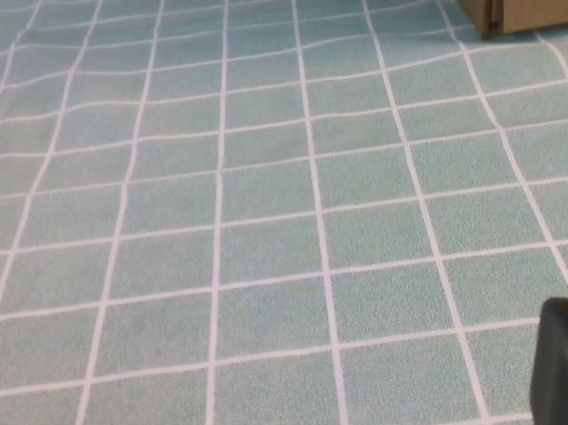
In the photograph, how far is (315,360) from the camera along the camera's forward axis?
283 millimetres

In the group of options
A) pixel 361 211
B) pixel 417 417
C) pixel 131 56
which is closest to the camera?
pixel 417 417

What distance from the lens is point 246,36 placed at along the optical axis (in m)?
0.493

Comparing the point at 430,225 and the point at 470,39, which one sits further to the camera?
the point at 470,39

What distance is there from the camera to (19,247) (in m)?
0.362

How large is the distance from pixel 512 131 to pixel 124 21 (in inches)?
11.95

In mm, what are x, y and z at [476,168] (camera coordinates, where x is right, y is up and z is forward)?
(93, 21, 353)

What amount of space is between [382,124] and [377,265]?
0.349 feet

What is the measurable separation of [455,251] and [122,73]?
0.872 feet

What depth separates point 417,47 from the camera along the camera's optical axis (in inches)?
17.57

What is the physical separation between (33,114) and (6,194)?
0.078m

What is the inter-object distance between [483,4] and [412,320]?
0.748 feet

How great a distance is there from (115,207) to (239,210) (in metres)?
0.064

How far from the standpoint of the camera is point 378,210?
0.342 m

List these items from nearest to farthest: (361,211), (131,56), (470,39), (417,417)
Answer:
(417,417) → (361,211) → (470,39) → (131,56)

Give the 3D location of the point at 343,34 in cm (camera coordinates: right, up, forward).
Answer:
(3.9, 11.6, 47.5)

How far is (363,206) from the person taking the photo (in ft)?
1.131

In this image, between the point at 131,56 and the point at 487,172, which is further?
the point at 131,56

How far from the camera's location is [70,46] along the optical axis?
52.1 cm

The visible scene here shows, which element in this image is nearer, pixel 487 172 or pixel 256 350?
pixel 256 350

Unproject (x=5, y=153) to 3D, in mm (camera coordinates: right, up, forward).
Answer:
(-157, 34, 429)

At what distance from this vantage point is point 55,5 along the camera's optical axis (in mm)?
580

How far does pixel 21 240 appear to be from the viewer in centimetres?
36.6
